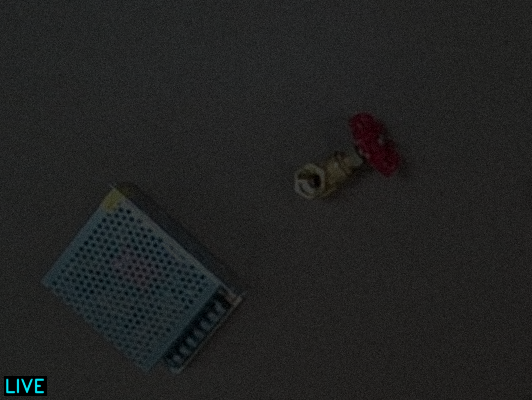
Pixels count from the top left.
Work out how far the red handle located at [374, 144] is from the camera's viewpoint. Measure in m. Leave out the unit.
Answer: 0.579
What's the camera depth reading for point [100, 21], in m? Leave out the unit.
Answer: 0.672
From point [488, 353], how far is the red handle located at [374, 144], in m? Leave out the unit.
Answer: 0.190
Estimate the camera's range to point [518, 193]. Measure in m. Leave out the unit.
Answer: 0.591
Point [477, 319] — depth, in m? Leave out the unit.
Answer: 0.604
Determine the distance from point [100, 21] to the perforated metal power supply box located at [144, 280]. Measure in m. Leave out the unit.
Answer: 0.204
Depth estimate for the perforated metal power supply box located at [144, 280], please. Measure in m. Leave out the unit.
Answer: 0.642
